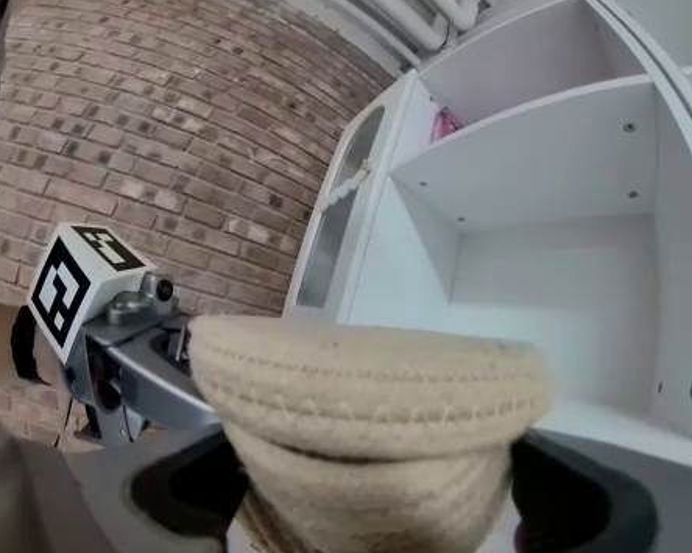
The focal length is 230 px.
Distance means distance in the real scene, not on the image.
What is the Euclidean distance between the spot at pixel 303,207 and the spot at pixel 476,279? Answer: The spot at pixel 303,207 and the spot at pixel 476,279 are 22.4 inches apart.
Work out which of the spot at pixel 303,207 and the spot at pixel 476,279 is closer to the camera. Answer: Of the spot at pixel 303,207 and the spot at pixel 476,279, nearest the camera position is the spot at pixel 476,279.
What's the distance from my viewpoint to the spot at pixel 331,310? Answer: The depth of the spot at pixel 331,310 is 14.4 inches.
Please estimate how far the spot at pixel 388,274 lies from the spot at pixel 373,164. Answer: The estimated distance from the spot at pixel 373,164 to the spot at pixel 388,274 is 8.2 inches.
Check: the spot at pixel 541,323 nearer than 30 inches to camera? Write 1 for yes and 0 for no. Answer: 1
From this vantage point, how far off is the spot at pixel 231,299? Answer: The camera sees the spot at pixel 231,299 at a depth of 25.6 inches.
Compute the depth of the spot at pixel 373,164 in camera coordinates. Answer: Looking through the camera, the spot at pixel 373,164 is about 16.7 inches away.
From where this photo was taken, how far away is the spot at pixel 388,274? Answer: The spot at pixel 388,274 appears at a camera distance of 15.5 inches.
